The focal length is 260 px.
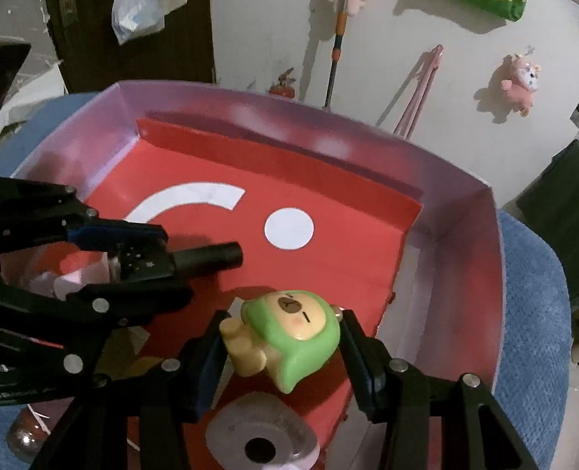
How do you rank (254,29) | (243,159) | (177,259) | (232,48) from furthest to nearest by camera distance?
(232,48), (254,29), (243,159), (177,259)

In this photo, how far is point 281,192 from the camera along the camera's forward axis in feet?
0.605

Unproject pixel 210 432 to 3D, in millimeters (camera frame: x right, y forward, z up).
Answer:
(-36, 88, -90)

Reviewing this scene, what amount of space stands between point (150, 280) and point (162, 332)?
45mm

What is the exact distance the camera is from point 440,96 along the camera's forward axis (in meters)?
0.858

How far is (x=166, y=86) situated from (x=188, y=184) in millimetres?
85

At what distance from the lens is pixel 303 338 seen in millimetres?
87

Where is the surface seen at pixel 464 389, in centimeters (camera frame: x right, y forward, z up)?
(5.5, 5.6, -4.7)

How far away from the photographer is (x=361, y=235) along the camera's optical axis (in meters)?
0.168

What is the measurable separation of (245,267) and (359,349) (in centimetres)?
9.2

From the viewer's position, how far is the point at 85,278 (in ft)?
0.415

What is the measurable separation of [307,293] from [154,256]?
7.8 cm

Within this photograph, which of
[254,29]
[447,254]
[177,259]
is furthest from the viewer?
[254,29]

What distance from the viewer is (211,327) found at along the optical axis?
9.7 cm

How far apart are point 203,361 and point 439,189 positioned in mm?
157

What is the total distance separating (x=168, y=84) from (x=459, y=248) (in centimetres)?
23.9

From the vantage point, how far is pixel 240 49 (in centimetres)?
106.1

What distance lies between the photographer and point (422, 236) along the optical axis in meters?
0.173

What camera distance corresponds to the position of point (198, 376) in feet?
0.228

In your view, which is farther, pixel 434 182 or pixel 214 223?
pixel 214 223

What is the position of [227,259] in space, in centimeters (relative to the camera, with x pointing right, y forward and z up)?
(-3.5, 14.2, -1.4)

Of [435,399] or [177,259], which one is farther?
[177,259]

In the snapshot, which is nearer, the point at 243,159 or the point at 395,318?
the point at 395,318
